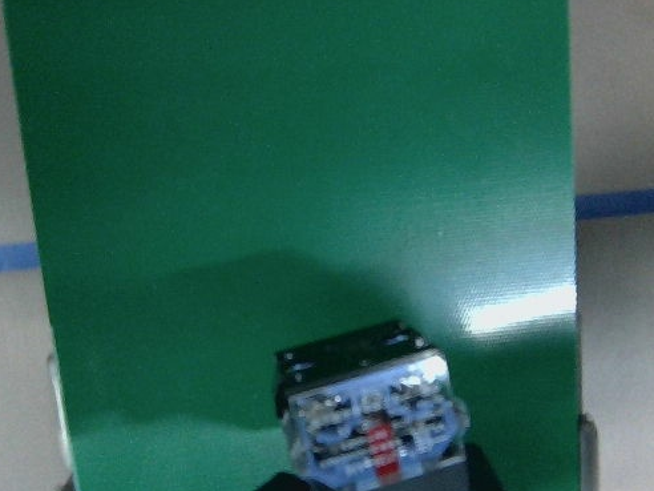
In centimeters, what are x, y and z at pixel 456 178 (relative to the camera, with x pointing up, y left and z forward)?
(1.9, -3.6, 17.2)

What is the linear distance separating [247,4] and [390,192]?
0.062 metres

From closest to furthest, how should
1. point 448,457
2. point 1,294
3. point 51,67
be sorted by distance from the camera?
point 448,457 → point 51,67 → point 1,294

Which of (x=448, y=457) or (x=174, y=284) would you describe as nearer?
(x=448, y=457)

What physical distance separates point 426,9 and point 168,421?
13.4cm

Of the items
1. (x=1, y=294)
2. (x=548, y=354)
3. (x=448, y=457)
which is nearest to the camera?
(x=448, y=457)

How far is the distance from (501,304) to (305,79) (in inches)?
3.33

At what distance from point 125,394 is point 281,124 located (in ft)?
0.282

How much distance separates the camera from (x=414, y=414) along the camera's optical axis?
125 millimetres

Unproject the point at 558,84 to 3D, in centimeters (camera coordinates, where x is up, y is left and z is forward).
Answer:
(4.5, -6.5, 17.1)

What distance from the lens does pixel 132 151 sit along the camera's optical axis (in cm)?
16.3

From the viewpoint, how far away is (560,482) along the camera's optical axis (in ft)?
0.615

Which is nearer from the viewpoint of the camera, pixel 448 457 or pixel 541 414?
pixel 448 457

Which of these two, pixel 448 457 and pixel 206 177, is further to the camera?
pixel 206 177

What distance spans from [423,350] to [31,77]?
11.9 cm

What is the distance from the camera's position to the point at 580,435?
187mm

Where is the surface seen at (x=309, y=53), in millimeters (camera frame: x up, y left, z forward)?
(51, 5, 164)

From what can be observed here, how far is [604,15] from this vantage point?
0.244 m

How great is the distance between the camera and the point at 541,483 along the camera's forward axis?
0.613 feet

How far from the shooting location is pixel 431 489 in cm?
12.5

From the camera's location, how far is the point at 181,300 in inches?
6.66

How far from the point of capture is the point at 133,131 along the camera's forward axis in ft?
0.533

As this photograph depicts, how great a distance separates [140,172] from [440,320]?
0.093m
